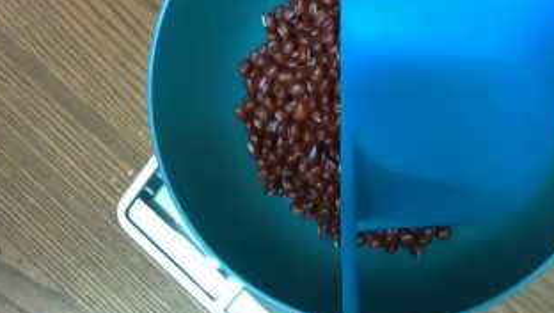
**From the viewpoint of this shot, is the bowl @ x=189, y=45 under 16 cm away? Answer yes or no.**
no

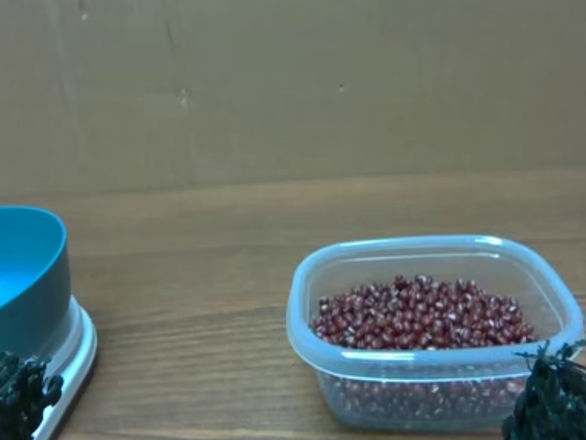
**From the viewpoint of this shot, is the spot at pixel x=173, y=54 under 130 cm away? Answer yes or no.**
yes

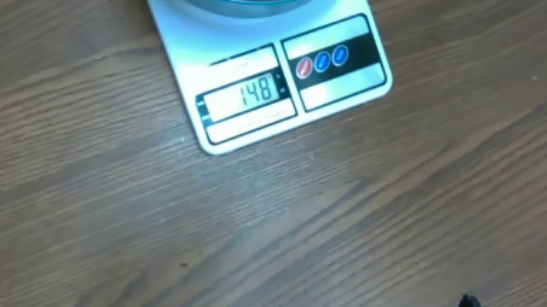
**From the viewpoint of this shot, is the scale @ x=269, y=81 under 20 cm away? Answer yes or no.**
no

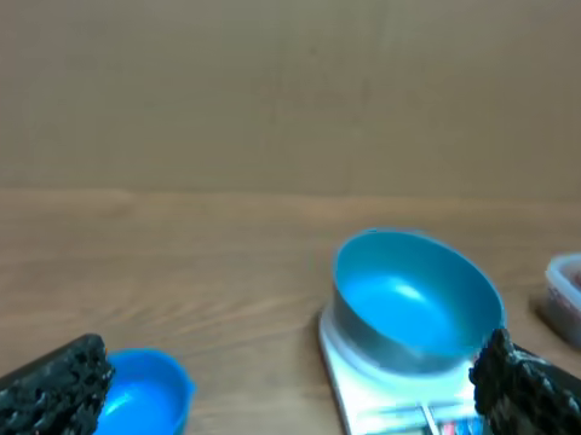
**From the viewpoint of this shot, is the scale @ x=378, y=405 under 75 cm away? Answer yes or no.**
yes

